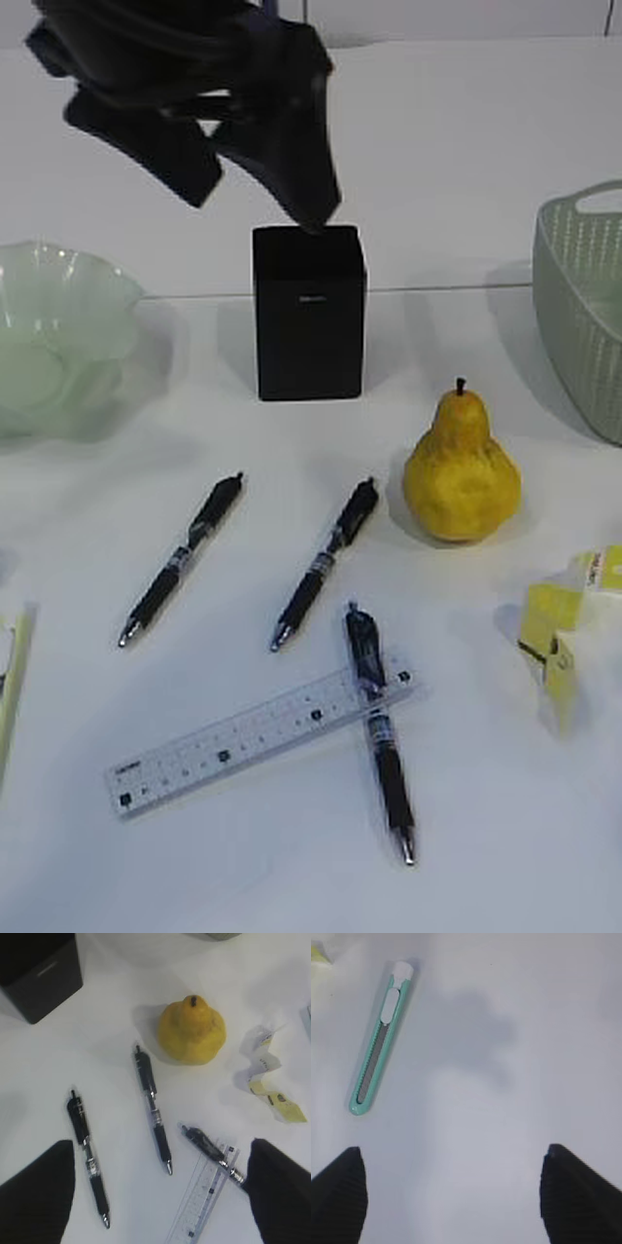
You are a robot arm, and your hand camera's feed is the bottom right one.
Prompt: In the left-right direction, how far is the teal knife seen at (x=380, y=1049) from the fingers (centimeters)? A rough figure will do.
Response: left: 5 centimeters

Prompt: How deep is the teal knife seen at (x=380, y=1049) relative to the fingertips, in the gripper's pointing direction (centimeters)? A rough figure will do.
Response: approx. 17 centimeters

